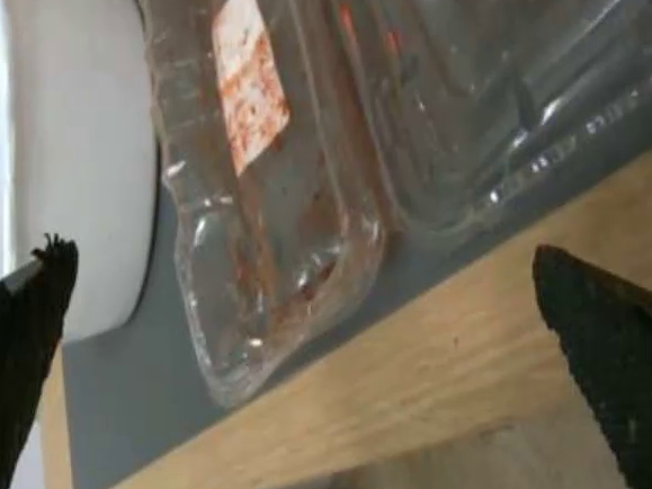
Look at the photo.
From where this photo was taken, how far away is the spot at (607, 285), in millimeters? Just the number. 106
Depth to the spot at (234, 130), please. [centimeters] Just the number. 22
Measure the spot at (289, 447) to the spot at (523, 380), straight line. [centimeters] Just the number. 11
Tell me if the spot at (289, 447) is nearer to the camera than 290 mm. yep
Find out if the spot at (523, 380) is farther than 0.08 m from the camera yep
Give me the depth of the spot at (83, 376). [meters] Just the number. 0.47
